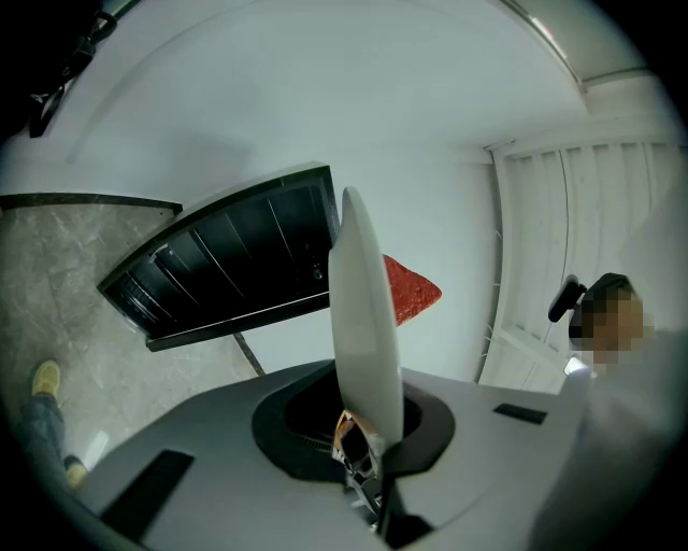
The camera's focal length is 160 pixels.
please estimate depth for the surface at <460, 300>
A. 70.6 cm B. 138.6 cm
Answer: B.
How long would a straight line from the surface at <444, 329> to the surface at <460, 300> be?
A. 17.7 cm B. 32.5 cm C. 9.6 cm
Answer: B.
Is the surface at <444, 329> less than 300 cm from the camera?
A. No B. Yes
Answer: B.
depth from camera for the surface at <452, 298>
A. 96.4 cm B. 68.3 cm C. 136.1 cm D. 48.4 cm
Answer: C.
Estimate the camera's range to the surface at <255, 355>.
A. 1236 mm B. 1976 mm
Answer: A.
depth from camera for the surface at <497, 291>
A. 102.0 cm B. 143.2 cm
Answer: B.
